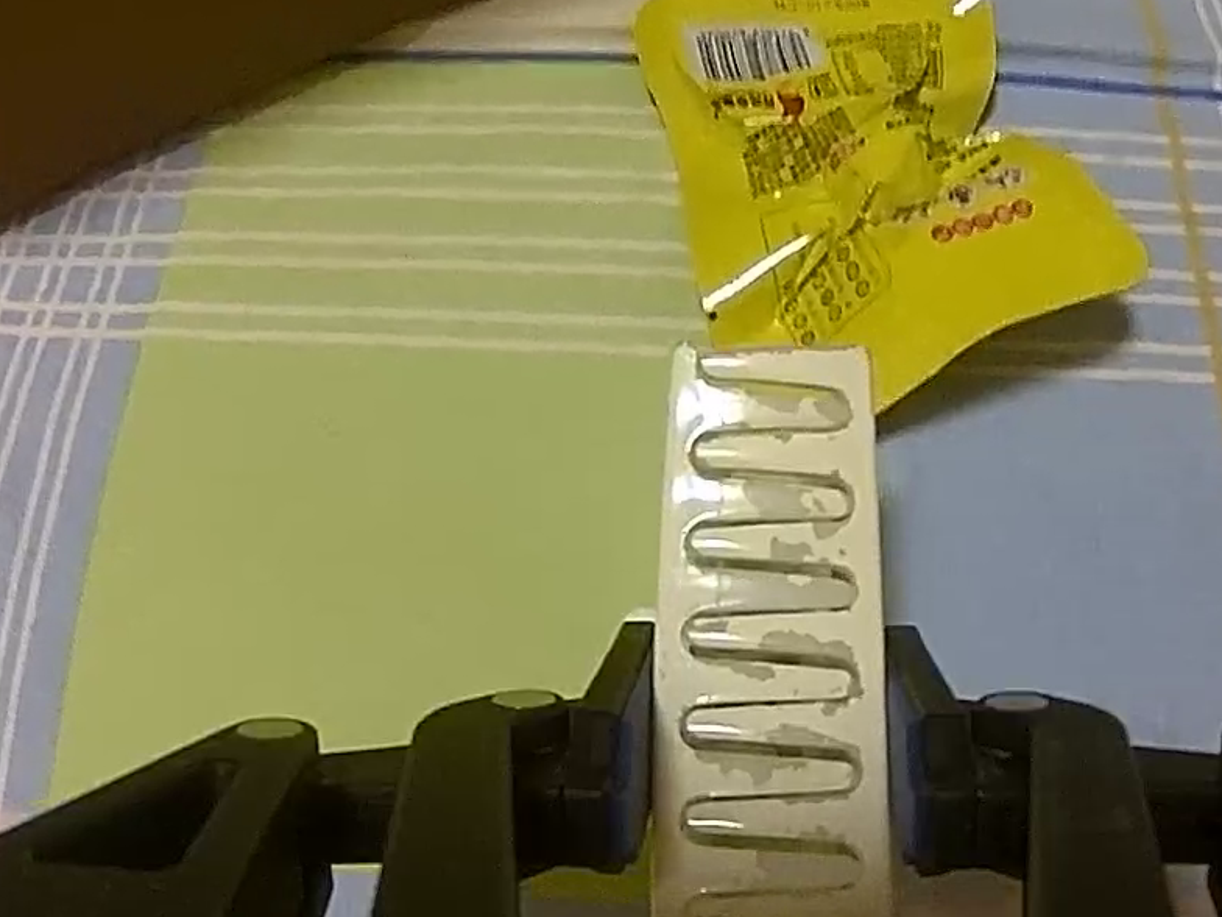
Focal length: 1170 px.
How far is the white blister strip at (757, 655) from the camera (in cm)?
13.9
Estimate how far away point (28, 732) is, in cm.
17.0
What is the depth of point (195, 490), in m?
0.196
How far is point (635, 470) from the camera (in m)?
0.205
